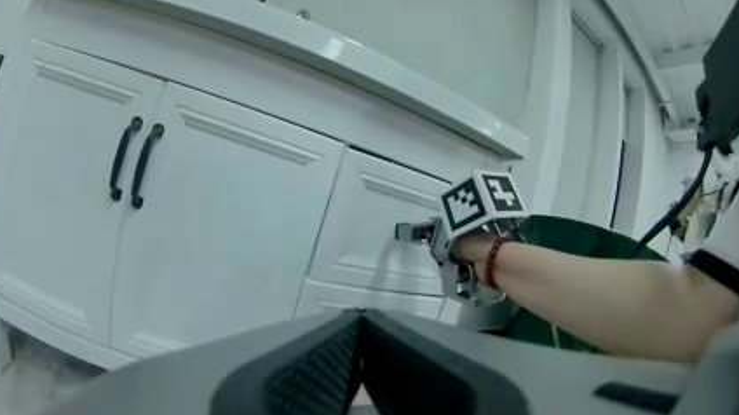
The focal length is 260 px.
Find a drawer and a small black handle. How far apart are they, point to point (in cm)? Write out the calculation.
Drawer: at (375, 196), depth ≈ 44.0 cm
Small black handle: at (159, 129), depth ≈ 31.8 cm
Gap in the image plane ≈ 32.7 cm
Depth gap = 44.0 − 31.8 = 12.2 cm
Total distance = √(gap in the image plane² + depth gap²) = √(32.7² + 12.2²) = 34.9 cm
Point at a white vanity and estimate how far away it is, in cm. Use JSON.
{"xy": [279, 149], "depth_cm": 38.2}
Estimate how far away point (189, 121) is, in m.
0.333
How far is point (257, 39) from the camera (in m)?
0.342
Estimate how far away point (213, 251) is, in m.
0.355
